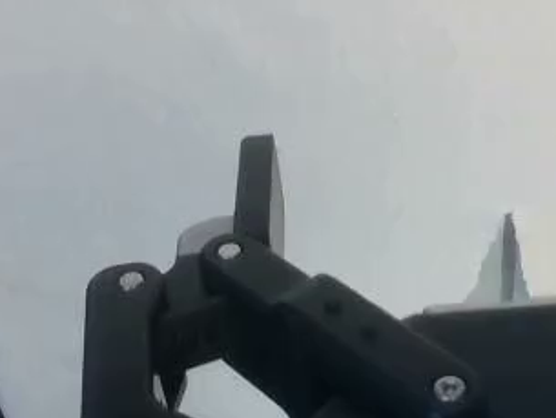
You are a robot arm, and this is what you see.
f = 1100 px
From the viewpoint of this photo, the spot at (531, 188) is 68 centimeters away.
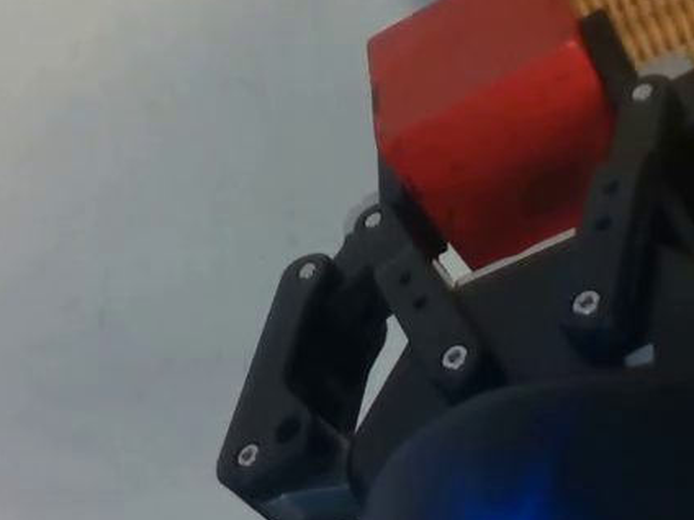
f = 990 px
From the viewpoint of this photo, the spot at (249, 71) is 41 centimeters away.
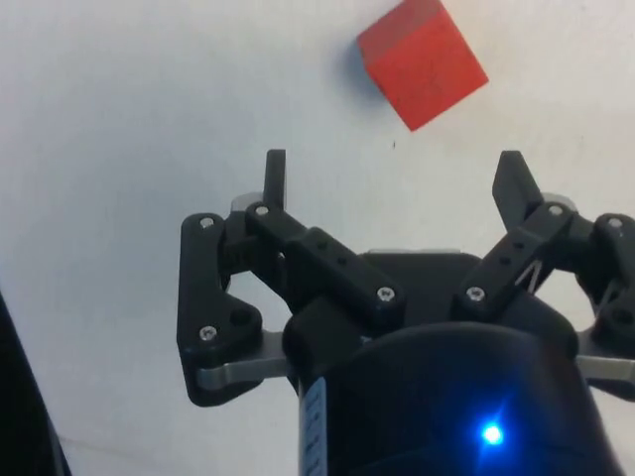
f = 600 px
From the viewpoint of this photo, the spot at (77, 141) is 40 centimeters away.
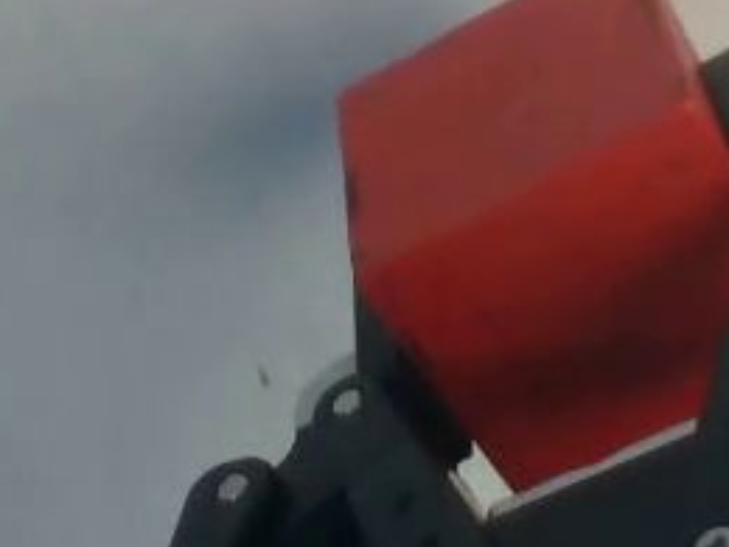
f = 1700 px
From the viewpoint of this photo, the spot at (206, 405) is 37 centimeters away.
